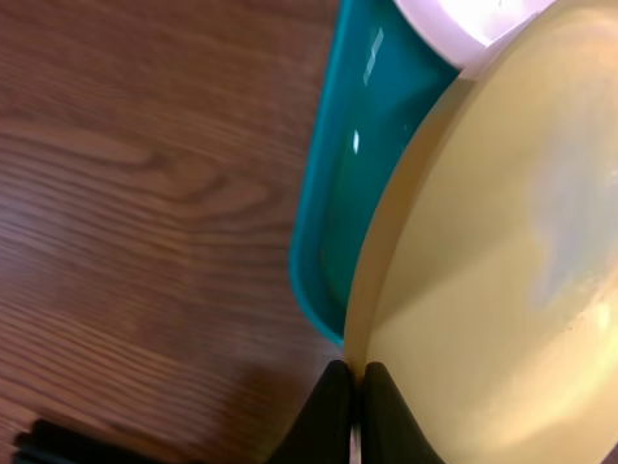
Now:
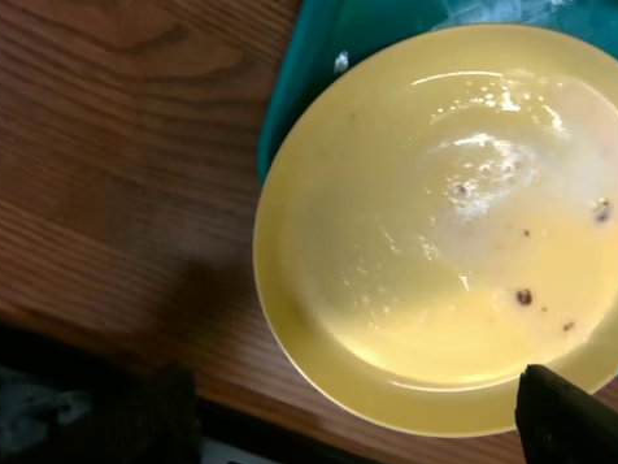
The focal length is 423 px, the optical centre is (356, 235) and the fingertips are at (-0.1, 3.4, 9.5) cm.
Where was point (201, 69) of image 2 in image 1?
[240, 206]
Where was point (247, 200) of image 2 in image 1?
[288, 310]
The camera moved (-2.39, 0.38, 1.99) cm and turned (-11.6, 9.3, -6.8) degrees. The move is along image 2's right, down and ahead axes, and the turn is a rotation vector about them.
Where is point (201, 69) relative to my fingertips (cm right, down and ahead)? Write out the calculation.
Same point in image 1: (240, 206)
Lens distortion: small
Corrected for the turn = (240, 206) rotated by (11.6, -9.3, 6.8) degrees = (166, 93)
Parallax in x = 166 - 201 = -35 px
Pixels from centre = 166 - 356 = -190 px
Depth = (focal length * move right - pixels from centre * move ahead) / parallax = (423 * (-2.39) - (-190) * 1.99) / (-35) = (-1010.97 - (-378.1)) / (-35) = -632.87 / (-35) = 18.1 cm
Right of the camera = (x - centre x) * depth / focal length = (201 - 356) * 18.1 / 423 = -6.6 cm
Down from the camera = (y - centre y) * depth / focal length = (69 - 235) * 18.1 / 423 = -7.1 cm
Offset = (right, down, depth) - fingertips = (-6.6, -7.1, 18.1) - (-0.1, 3.4, 9.5) = (-6.5, -10.5, 8.6) cm
Between the fingers? no
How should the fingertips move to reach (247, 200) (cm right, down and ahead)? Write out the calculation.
Same point in image 1: (288, 310)
Lens distortion: small
Corrected for the turn = (288, 310) rotated by (11.6, -9.3, 6.8) degrees = (213, 212)
Parallax in x = 213 - 247 = -34 px
Pixels from centre = 213 - 356 = -143 px
Depth = (focal length * move right - pixels from centre * move ahead) / parallax = (423 * (-2.39) - (-143) * 1.99) / (-34) = (-1010.97 - (-284.57)) / (-34) = -726.4 / (-34) = 21.4 cm
Right of the camera = (x - centre x) * depth / focal length = (247 - 356) * 21.4 / 423 = -5.5 cm
Down from the camera = (y - centre y) * depth / focal length = (200 - 235) * 21.4 / 423 = -1.8 cm
Offset = (right, down, depth) - fingertips = (-5.5, -1.8, 21.4) - (-0.1, 3.4, 9.5) = (-5.4, -5.2, 11.9) cm
Between the fingers? no
